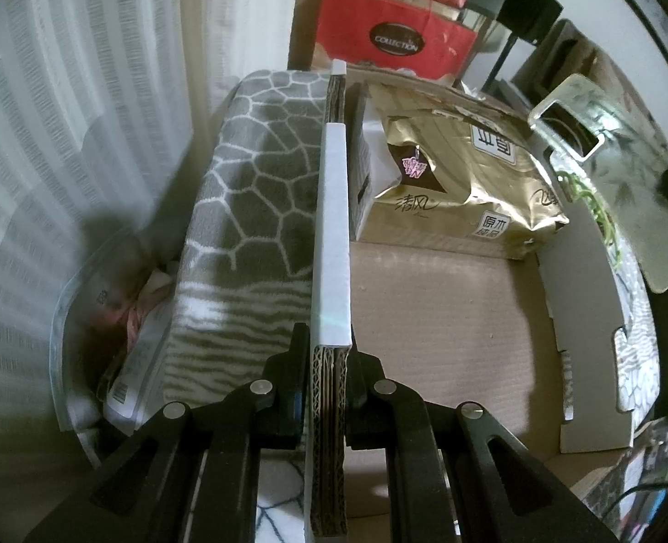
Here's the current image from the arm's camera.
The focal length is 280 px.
Q1. Of the point at column 497, row 97 and the grey-patterned blanket at column 251, row 204, is the latter farther from the camera? (yes/no)
A1. no

Q2. Please determine whether the point at column 204, row 240 is closer to the camera than the point at column 373, row 374. (yes/no)
A2. no

Q3. From this vantage point, how far off is the point at column 505, row 186?
A3. 122 millimeters

Q4. What's the range from the camera to the point at column 518, row 295?
A4. 156 millimeters

Q5. Say the depth of the point at column 241, row 351.
A5. 124 millimeters

